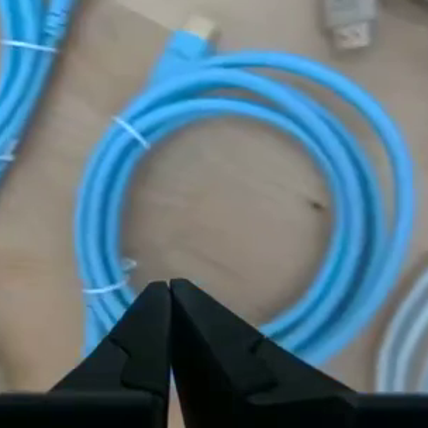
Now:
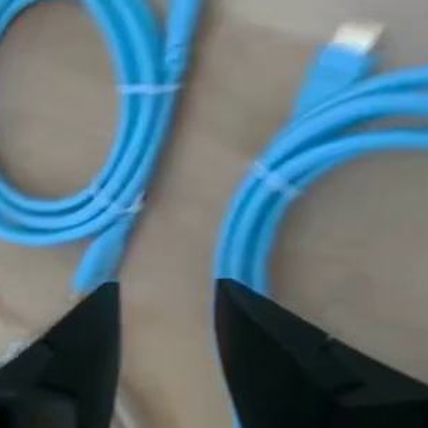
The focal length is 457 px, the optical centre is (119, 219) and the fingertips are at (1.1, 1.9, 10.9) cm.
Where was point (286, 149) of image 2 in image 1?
[143, 106]
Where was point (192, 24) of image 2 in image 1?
out of view
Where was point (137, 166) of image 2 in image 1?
[12, 116]
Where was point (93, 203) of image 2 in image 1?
out of view
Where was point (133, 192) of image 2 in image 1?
[5, 141]
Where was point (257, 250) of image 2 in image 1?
[113, 192]
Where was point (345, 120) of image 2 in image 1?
[191, 85]
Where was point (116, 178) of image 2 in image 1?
out of view
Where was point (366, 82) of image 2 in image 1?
[207, 59]
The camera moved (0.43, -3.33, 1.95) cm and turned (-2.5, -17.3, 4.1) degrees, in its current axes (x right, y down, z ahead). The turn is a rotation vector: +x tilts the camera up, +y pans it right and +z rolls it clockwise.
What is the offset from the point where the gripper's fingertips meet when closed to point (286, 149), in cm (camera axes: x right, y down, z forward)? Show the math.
Same point in image 1: (143, 106)
Lens distortion: small
Corrected for the turn = (143, 106) rotated by (2.5, 17.3, -4.1) degrees = (279, 70)
Disparity in y = 70 − 149 = -79 px
Pixels from centre = 70 − 219 = -149 px
Depth = (focal length × move down − pixels from centre × move ahead) ÷ disparity = (457 × (-3.33) − (-149) × 1.95) ÷ (-79) = (-1521.81 − (-290.55)) ÷ (-79) = -1231.26 ÷ (-79) = 15.6 cm
Right of the camera = (x − centre x) × depth ÷ focal length = (286 − 119) × 15.6 ÷ 457 = 5.7 cm
Down from the camera = (y − centre y) × depth ÷ focal length = (149 − 219) × 15.6 ÷ 457 = -2.4 cm
Offset = (right, down, depth) − fingertips = (5.7, -2.4, 15.6) − (1.1, 1.9, 10.9) = (4.6, -4.3, 4.7) cm
If I closed now, would that point be between the fingertips? no
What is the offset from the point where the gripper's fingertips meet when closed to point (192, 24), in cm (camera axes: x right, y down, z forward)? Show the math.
Same point in image 1: out of view, so can't triangulate
Estimated depth ≈ 17.7 cm
Right of the camera = (x − centre x) × depth ÷ focal length = (192 − 119) × 17.7 ÷ 457 = 2.8 cm
Down from the camera = (y − centre y) × depth ÷ focal length = (24 − 219) × 17.7 ÷ 457 = -7.6 cm
Offset = (right, down, depth) − fingertips = (2.8, -7.6, 17.7) − (1.1, 1.9, 10.9) = (1.7, -9.5, 6.8) cm
If I closed now, would that point be between the fingertips? no
